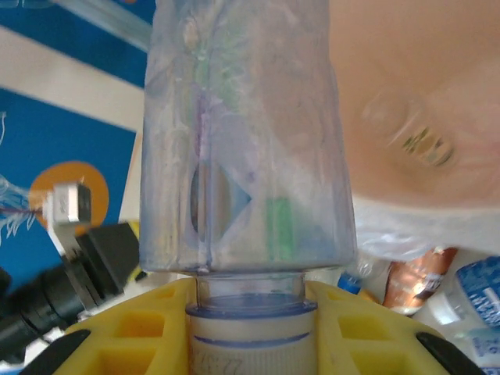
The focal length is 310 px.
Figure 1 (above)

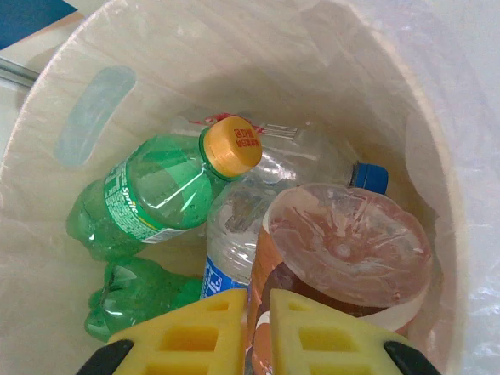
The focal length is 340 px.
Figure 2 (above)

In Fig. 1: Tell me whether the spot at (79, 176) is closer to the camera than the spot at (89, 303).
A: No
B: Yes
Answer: A: No
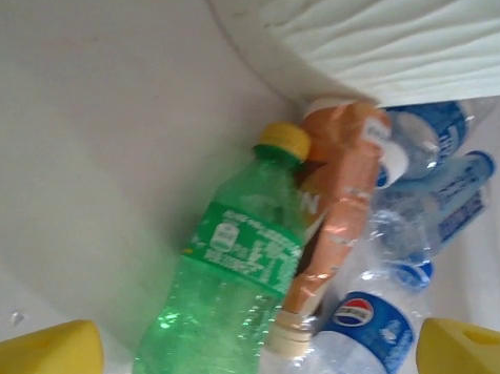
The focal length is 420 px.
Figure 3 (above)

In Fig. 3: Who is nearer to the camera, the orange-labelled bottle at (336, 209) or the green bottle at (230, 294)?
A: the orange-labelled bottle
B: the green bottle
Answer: B: the green bottle
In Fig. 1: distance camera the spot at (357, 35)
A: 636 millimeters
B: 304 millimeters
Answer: B: 304 millimeters
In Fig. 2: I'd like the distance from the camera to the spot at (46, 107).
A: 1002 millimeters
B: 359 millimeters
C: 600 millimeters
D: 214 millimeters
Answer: D: 214 millimeters
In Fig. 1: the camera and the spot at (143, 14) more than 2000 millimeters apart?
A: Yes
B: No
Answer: B: No
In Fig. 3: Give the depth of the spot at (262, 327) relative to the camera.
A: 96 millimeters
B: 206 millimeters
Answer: B: 206 millimeters
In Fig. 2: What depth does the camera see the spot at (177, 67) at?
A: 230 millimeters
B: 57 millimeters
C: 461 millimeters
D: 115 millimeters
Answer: A: 230 millimeters
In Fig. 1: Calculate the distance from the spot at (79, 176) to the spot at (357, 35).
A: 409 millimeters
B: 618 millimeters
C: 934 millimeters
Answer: B: 618 millimeters
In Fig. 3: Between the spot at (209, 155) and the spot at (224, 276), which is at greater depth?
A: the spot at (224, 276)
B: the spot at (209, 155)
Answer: B: the spot at (209, 155)
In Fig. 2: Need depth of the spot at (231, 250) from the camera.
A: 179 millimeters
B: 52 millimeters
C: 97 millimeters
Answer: A: 179 millimeters
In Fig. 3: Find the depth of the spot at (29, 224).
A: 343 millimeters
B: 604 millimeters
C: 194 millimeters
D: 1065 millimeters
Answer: C: 194 millimeters
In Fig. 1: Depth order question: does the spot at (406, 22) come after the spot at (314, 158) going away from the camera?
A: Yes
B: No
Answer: A: Yes
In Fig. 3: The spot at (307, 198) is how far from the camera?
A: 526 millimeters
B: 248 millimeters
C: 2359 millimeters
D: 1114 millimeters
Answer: B: 248 millimeters
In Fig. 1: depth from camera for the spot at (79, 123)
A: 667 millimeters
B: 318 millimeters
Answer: A: 667 millimeters
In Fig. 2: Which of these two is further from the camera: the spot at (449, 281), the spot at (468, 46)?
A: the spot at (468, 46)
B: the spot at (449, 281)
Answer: A: the spot at (468, 46)
